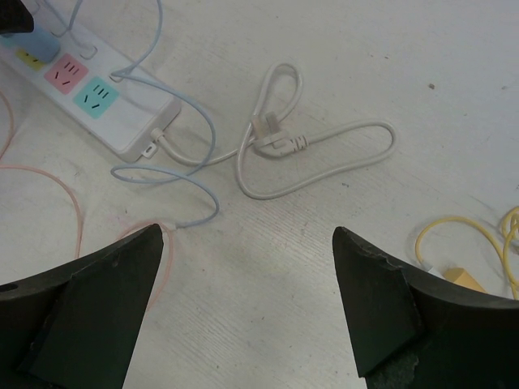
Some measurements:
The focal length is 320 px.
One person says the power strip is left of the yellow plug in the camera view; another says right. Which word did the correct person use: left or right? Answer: left
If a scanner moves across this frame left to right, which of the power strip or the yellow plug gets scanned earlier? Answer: the power strip
